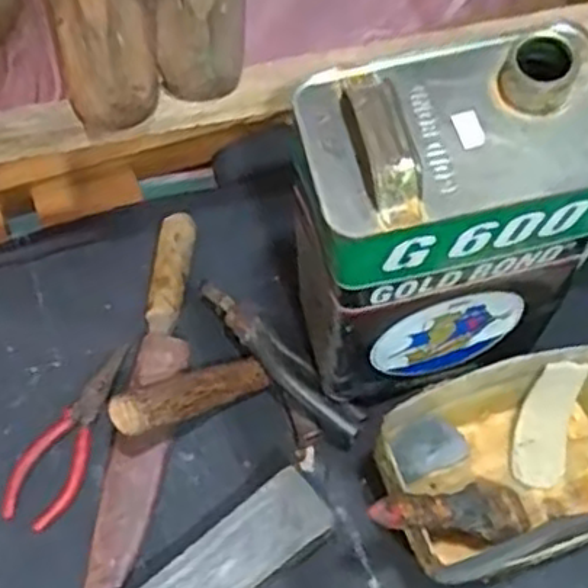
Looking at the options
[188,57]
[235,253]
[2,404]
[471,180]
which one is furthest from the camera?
[235,253]

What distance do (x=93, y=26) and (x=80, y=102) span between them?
0.06m

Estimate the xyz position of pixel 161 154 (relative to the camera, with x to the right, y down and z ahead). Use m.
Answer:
(-0.114, -0.119, 0.737)

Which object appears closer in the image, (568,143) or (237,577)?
(568,143)

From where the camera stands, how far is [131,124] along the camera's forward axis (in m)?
0.53

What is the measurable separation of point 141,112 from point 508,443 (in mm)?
343

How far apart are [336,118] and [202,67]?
0.10m

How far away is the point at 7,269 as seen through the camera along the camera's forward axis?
2.225 ft

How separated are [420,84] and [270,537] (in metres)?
0.29

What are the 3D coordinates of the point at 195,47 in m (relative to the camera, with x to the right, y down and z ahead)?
(-0.057, -0.141, 0.498)

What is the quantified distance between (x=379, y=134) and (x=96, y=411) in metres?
0.30

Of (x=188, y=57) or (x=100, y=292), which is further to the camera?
(x=100, y=292)

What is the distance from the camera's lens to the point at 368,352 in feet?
1.81

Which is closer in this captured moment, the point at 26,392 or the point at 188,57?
the point at 188,57

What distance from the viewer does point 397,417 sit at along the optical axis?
1.849ft

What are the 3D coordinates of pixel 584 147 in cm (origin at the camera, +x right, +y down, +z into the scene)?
(14.7, -7.3, 44.1)

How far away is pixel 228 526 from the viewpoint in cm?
54.7

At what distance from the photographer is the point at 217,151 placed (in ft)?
2.48

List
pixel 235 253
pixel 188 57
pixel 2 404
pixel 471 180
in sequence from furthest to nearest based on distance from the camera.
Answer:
pixel 235 253
pixel 2 404
pixel 188 57
pixel 471 180

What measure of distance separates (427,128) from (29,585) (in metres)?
0.39

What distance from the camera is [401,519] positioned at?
482 mm

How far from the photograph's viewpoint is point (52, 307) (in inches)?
26.19

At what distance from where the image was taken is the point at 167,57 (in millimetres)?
519
